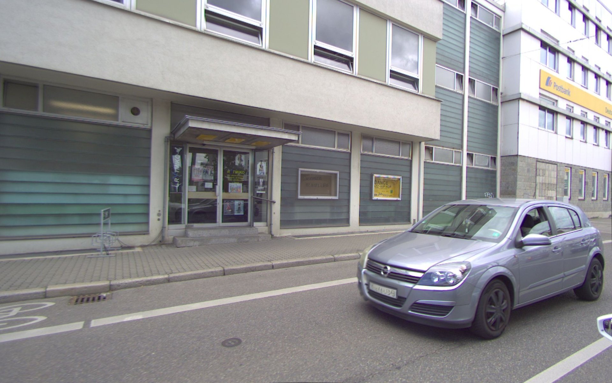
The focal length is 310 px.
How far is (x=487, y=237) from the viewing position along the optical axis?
158 inches

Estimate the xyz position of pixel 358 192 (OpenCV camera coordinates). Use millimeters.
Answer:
(1938, -51, 12115)

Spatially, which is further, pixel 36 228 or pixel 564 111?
pixel 564 111

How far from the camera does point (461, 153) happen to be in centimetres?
1556

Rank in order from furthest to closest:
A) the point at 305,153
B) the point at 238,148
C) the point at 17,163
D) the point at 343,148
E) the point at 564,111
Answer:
the point at 564,111 → the point at 343,148 → the point at 305,153 → the point at 238,148 → the point at 17,163

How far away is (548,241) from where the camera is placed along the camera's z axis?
3881mm

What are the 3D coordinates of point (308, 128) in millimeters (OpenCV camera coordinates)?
(3, -2278, 11371)

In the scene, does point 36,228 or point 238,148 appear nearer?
point 36,228

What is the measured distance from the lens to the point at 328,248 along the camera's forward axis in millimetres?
8095

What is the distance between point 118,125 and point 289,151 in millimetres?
4862

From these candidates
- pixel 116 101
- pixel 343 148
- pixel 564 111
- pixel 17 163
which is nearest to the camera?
pixel 17 163

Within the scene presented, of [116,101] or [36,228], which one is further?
[116,101]

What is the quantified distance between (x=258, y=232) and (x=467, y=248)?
271 inches

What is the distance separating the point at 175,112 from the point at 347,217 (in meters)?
6.75

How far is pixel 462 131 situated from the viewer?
1556 centimetres

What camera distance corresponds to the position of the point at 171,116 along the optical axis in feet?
33.5

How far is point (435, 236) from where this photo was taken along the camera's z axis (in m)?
4.30

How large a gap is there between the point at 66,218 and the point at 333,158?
7.95 meters

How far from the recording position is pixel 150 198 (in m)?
8.21

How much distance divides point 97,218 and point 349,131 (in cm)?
836

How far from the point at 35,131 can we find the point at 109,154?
146cm

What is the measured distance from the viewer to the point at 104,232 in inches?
287

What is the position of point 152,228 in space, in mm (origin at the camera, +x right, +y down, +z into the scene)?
(-4089, 865, 8246)
